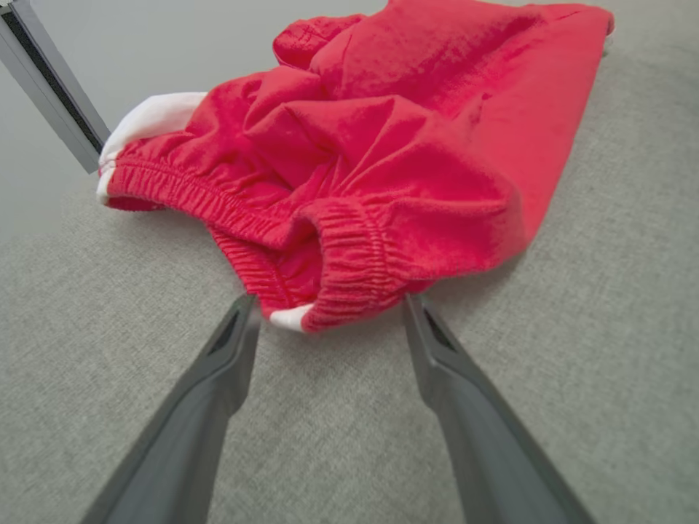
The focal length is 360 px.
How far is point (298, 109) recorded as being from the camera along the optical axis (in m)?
0.143

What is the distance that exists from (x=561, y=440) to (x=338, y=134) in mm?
125

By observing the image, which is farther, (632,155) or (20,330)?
(632,155)

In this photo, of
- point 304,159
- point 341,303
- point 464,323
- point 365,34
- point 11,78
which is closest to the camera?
point 341,303

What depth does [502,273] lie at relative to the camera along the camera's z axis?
14.0 centimetres

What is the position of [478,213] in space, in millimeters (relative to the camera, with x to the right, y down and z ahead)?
(40, -15, 113)

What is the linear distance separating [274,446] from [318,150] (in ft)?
0.364

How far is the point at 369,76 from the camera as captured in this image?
16.9 cm

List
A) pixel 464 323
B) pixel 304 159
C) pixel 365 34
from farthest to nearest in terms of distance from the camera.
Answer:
pixel 365 34
pixel 304 159
pixel 464 323

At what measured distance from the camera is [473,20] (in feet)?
0.633

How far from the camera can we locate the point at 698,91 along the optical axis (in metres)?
0.214

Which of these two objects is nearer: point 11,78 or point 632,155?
point 632,155

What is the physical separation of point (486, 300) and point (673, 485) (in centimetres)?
7.3

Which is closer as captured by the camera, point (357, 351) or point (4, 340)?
point (357, 351)

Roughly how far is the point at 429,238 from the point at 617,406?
0.078 m

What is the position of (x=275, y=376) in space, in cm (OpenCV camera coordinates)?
(-2.5, 3.9, 12.0)

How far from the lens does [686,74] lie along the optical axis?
0.224m

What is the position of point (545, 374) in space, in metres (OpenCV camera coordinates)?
(0.064, 0.036, 0.115)

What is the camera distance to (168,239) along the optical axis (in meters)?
0.181

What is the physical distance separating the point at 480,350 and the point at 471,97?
0.438ft

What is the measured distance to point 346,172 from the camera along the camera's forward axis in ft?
0.458

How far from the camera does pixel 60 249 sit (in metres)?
0.199

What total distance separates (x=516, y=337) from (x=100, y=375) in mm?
154
